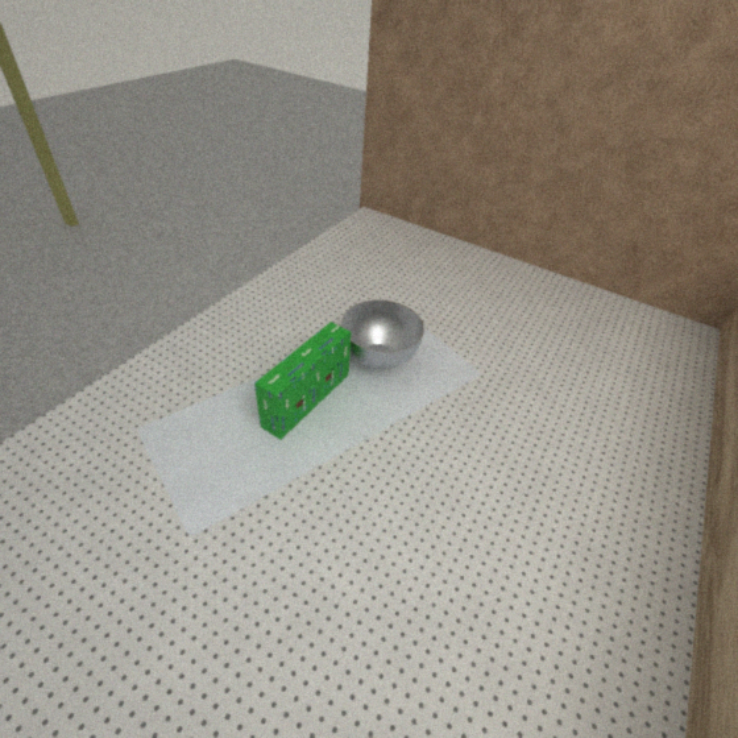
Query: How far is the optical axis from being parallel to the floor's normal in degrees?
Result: 46
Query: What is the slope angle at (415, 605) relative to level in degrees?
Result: 0
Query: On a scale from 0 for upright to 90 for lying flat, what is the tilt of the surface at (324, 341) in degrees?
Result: 89
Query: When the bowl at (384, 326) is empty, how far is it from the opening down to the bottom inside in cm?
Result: 7.1
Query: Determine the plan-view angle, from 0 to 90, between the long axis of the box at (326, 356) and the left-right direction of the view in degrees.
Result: 56
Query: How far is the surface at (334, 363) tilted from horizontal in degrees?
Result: 90
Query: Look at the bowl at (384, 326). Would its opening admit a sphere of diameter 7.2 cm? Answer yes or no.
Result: Yes
